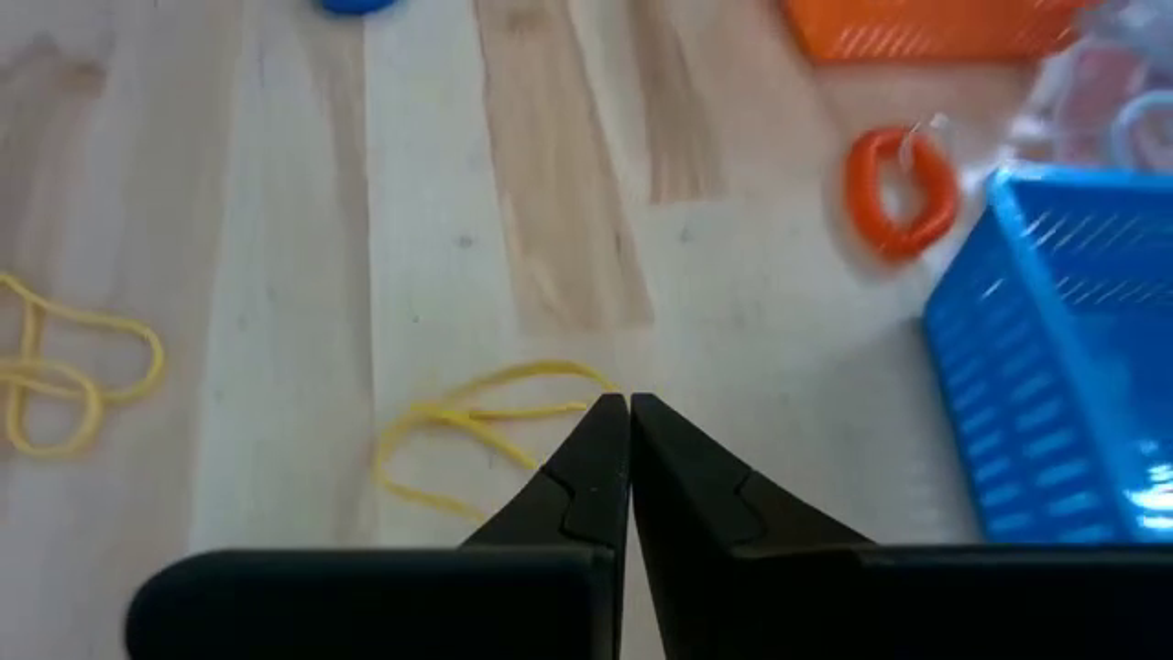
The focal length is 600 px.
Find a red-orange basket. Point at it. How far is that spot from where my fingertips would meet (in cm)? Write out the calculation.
Where the fingertips would meet: at (642, 431), depth ≈ 10.9 cm
Red-orange basket: at (845, 28), depth ≈ 24.3 cm
Forward = object depth - fingertip depth = 24.3 - 10.9 = 13.4 cm
Right of the fingertips ≈ 9.7 cm
Down from the fingertips ≈ -14.1 cm
Straight-line distance = √(forward² + right² + down²) = √(13.4² + 9.7² + (-14.1)²) = 21.7 cm
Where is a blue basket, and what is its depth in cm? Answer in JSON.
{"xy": [1049, 312], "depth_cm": 13.8}
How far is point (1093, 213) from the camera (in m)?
0.170
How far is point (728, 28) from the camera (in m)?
0.264
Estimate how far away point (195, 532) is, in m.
0.150
